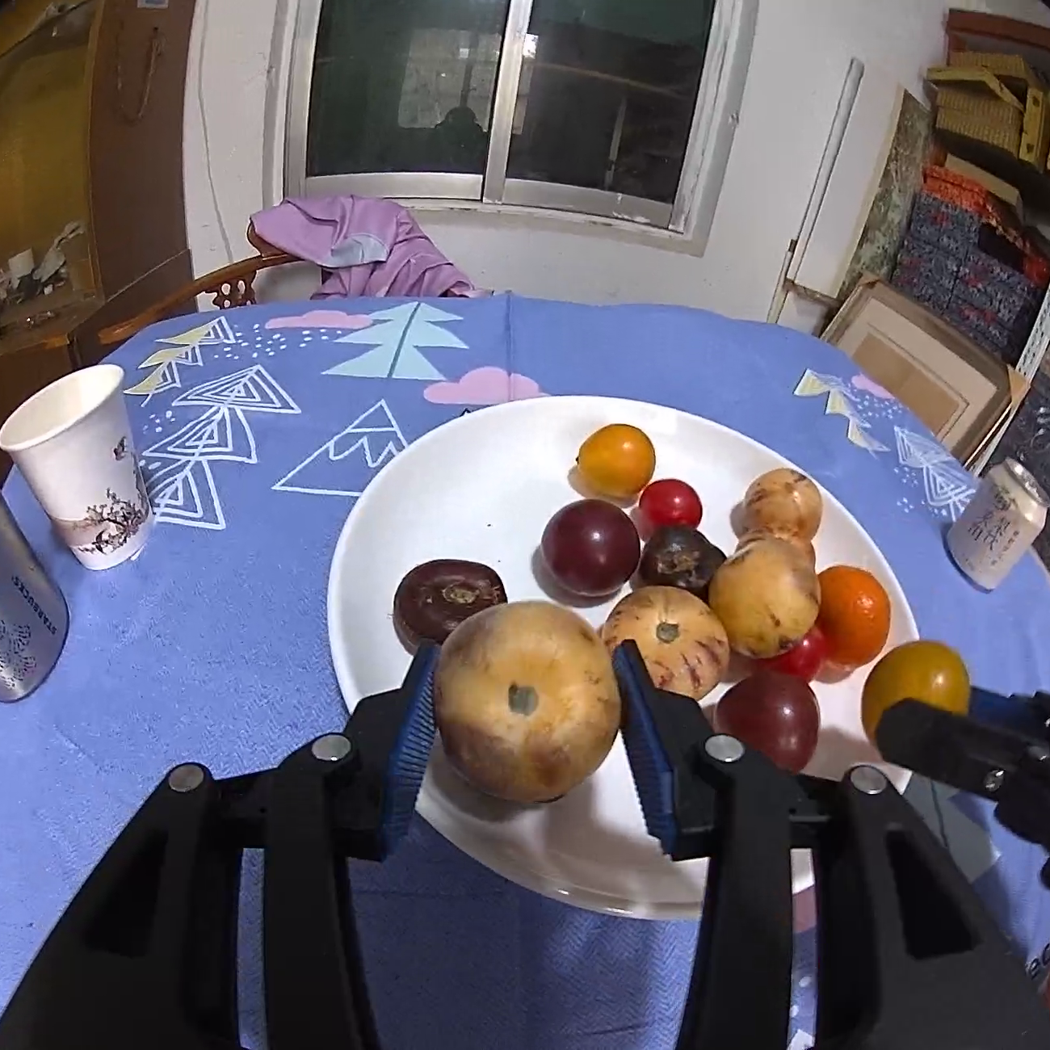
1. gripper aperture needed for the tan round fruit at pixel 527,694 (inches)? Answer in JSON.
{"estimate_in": 1.6}
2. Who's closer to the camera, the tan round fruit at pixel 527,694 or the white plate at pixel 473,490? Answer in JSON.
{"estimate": "tan round fruit"}
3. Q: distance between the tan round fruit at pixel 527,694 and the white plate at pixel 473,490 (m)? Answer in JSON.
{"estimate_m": 0.154}
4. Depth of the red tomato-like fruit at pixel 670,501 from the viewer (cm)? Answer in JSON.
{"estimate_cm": 22.5}
